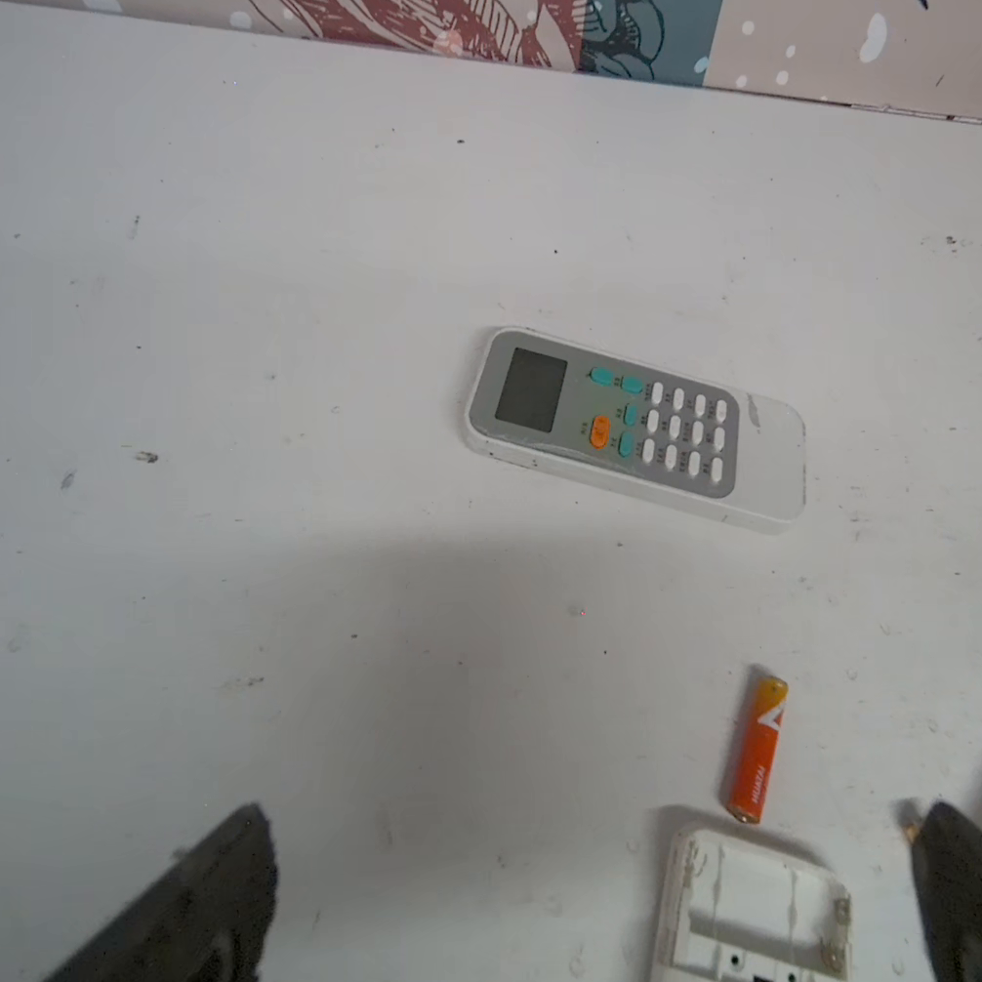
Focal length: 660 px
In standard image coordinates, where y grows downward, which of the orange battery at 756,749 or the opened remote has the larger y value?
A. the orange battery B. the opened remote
B. the opened remote
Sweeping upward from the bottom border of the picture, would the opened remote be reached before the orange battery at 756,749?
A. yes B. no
A. yes
